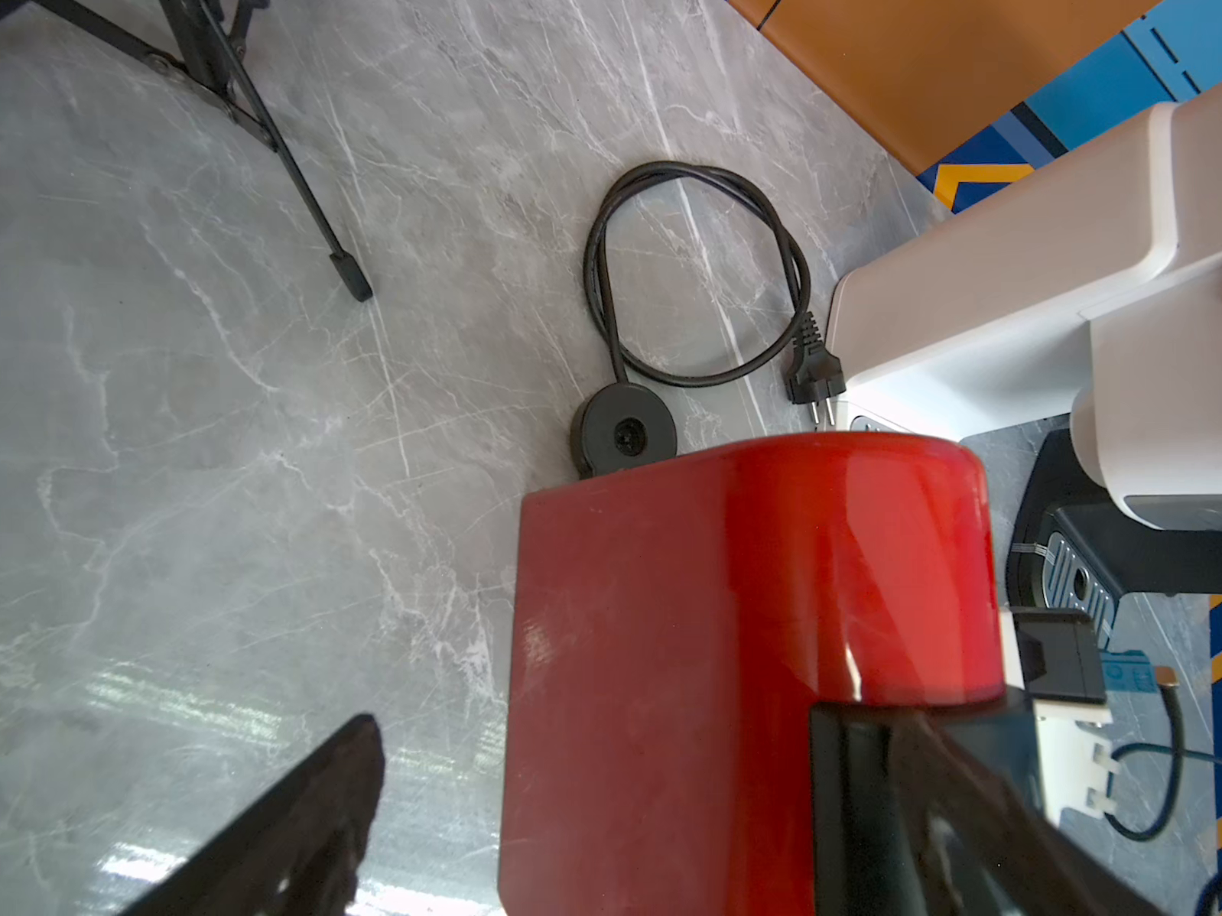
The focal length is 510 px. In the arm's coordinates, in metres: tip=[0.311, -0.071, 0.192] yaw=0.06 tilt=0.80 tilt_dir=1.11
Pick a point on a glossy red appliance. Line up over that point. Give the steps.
Glossy red appliance: at (755, 579)
Spot straight below the gripper: (476, 630)
Gap right in the picture ≈ 0.038 m
Gap up in the picture ≈ 0.026 m
Picture right, in the arm's axes = (cos(yaw), sin(yaw)) = (cos(0.06), sin(0.06)) = (0.998, 0.060)
Picture up, in the arm's axes = (-sin(yaw), cos(yaw)) = (-0.060, 0.998)
Move = gap right * picture right + gap up * picture up = 0.038 * (0.998, 0.060) + 0.026 * (-0.060, 0.998) = (0.036, 0.028) m
Target = tip + move = (0.311, -0.071) + (0.036, 0.028) = (0.347, -0.043) m
Length of the move = sqrt(0.036^2 + 0.028^2) = 0.046 m
Lined up already (within 0.02 m)? 0.046 >= 0.02, so no
